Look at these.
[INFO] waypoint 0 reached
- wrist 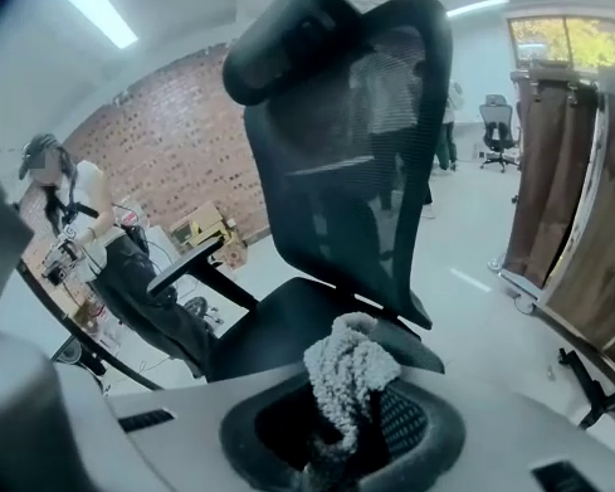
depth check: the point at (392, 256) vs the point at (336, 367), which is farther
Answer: The point at (392, 256)
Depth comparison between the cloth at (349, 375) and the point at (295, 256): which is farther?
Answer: The point at (295, 256)
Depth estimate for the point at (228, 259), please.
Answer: 85.1 in
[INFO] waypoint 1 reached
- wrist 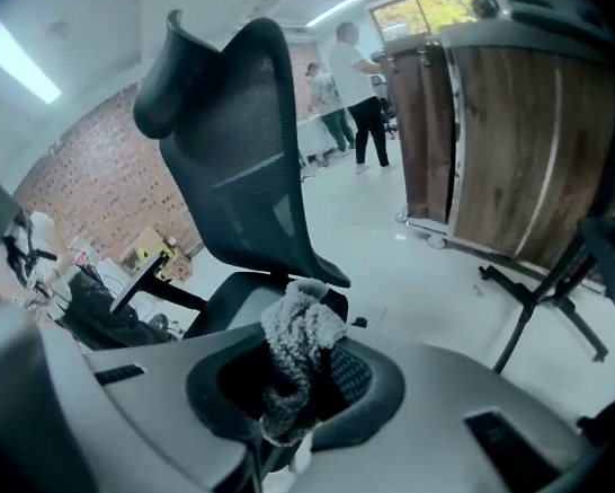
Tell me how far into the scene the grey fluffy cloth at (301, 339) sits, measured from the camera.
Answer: 3.3 in
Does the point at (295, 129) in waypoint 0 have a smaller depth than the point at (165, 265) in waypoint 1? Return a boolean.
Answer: True
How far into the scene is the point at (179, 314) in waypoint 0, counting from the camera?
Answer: 38.1 in
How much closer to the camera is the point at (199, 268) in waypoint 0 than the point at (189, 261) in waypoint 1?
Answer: 61.2 in
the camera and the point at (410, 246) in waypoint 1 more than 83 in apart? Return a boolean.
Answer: False
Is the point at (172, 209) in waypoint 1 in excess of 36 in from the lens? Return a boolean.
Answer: True
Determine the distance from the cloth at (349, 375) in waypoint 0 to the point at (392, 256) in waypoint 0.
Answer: 10.1 in
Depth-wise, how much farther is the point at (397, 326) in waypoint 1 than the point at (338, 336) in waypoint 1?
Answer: 28.4 in
